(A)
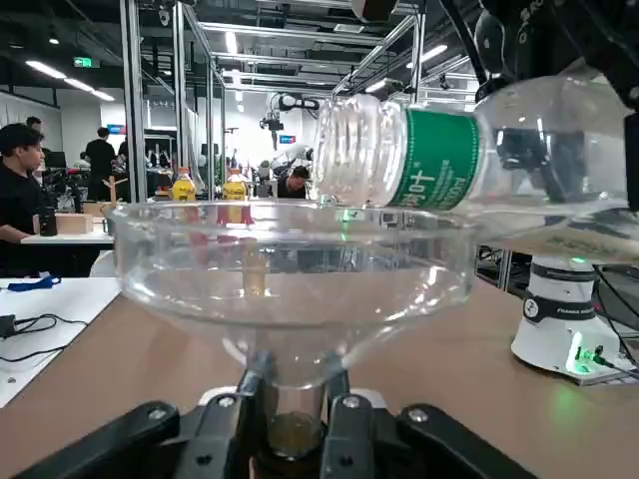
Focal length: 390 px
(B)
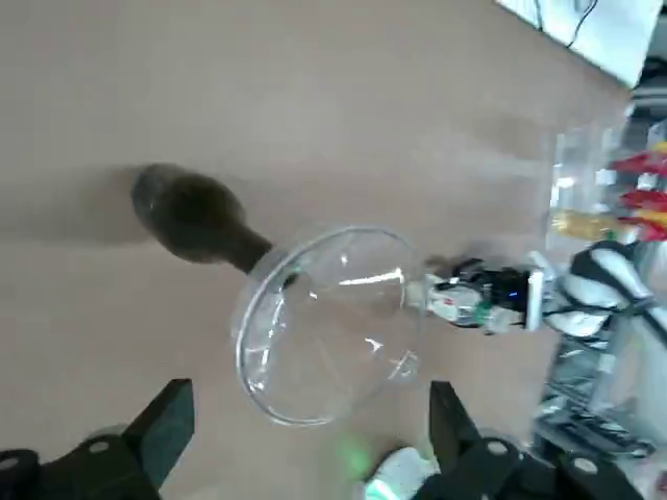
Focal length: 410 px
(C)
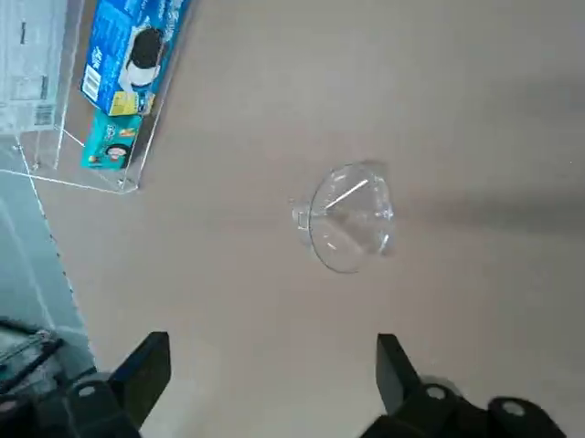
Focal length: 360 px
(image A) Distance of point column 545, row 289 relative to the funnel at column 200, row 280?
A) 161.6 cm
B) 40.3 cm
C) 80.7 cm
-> C) 80.7 cm
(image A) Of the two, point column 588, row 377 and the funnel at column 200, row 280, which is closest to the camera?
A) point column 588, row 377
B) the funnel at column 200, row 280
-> B) the funnel at column 200, row 280
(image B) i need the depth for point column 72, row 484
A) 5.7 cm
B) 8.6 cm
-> B) 8.6 cm
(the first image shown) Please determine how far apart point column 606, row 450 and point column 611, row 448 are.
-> 1.2 cm.
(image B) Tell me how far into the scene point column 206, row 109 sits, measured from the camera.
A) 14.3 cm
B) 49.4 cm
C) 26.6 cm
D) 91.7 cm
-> B) 49.4 cm
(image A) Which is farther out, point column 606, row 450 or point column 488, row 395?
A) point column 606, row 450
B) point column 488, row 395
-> B) point column 488, row 395
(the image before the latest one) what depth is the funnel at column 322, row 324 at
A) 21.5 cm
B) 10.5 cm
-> A) 21.5 cm
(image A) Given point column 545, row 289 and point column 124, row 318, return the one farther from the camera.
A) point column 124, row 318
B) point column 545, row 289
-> A) point column 124, row 318
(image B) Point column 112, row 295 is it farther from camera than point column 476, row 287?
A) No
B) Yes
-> A) No
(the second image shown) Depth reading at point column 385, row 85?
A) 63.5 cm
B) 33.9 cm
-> A) 63.5 cm
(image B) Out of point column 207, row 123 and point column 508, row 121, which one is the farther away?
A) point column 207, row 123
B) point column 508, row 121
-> B) point column 508, row 121
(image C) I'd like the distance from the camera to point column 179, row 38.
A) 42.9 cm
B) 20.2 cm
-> A) 42.9 cm
